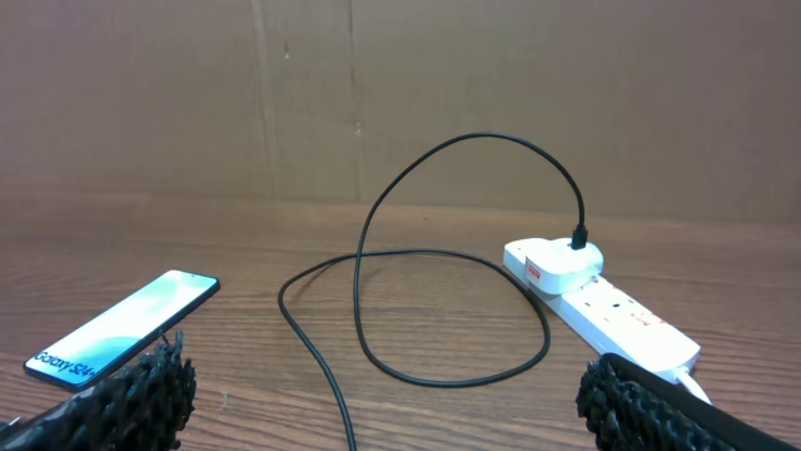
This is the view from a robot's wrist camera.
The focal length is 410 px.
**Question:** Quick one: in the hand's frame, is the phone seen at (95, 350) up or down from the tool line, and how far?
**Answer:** Go 17.3 centimeters down.

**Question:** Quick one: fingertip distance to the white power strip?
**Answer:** 30.3 centimeters away.

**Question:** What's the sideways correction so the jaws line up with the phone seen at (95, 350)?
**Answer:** From here, 26.3 centimeters to the left.

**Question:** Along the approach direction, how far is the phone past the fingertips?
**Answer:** Still 19.8 centimeters.

